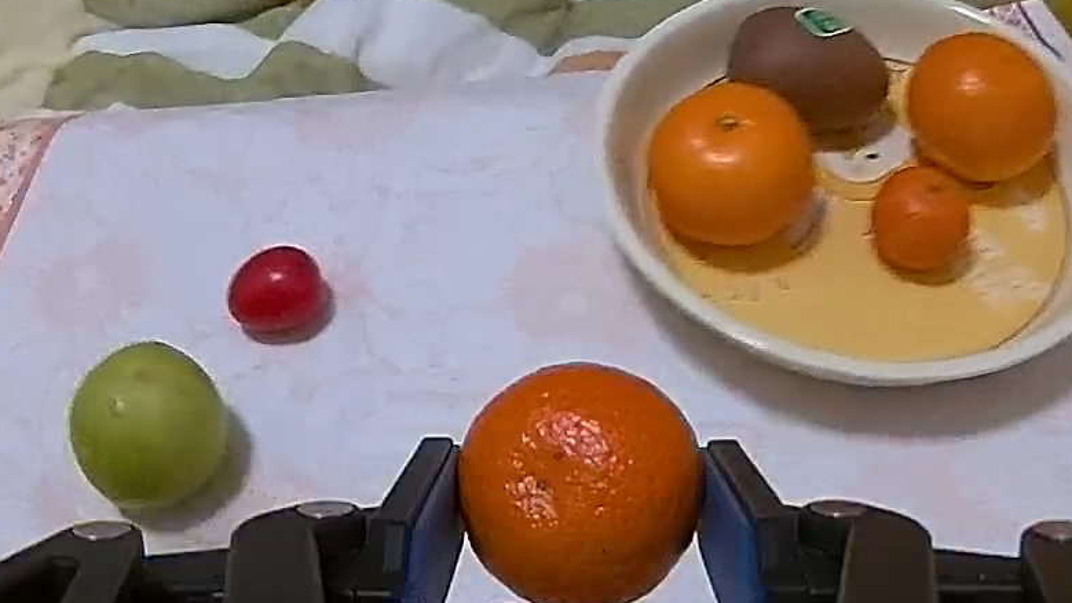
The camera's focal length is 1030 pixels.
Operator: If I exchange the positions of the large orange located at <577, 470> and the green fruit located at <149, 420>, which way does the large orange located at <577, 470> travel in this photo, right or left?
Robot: left
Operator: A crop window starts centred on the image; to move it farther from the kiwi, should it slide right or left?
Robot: left
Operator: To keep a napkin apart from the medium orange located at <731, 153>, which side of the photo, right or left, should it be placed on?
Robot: left
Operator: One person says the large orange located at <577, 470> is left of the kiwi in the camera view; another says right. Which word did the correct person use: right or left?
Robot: left
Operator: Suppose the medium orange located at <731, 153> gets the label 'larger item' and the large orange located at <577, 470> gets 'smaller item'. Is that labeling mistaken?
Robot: no
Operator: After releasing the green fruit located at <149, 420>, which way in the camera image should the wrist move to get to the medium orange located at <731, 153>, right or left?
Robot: right
